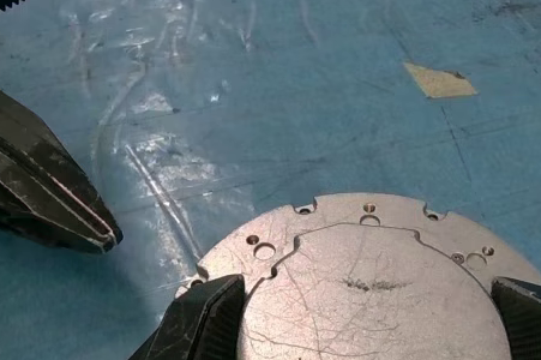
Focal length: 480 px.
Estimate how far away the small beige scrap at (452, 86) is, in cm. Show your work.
Actual size: about 2.7 cm
Opposite edges: (416, 79), (477, 92)
Size in the image = sqrt((477 - 416)^2 + (92 - 79)^2) = 62 px
Distance = focal length * actual size / size in the image = 480 * 2.7 / 62 = 20.9 cm
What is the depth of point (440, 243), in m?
0.112
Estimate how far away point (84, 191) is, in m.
0.127
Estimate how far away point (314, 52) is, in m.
0.217
